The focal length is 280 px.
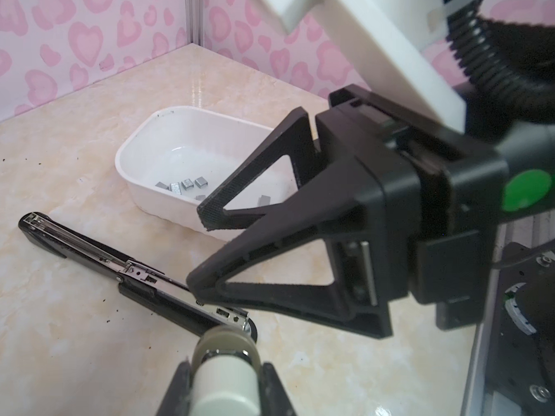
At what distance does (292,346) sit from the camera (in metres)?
0.277

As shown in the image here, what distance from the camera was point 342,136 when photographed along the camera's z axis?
11.1 centimetres

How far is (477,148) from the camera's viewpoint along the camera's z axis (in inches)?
3.42

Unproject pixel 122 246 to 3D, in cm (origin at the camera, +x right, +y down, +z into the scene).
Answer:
(-18.6, 4.3, 30.3)

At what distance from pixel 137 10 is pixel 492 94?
0.698 metres

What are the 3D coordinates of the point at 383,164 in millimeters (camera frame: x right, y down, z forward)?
(30, -12, 90)

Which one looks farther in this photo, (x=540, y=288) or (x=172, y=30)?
(x=172, y=30)

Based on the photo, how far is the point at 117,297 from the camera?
264 mm

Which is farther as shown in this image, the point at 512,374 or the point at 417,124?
the point at 512,374

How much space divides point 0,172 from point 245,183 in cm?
41.6

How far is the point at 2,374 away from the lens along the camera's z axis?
0.198 metres

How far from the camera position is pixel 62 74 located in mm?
483

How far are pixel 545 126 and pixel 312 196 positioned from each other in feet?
0.253

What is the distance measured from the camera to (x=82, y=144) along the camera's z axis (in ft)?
1.300

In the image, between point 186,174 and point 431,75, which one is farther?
point 186,174

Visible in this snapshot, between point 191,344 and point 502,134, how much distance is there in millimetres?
258

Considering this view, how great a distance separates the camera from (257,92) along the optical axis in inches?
23.28

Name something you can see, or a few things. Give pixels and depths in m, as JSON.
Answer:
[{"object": "long black stapler", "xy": [95, 251], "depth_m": 0.263}]
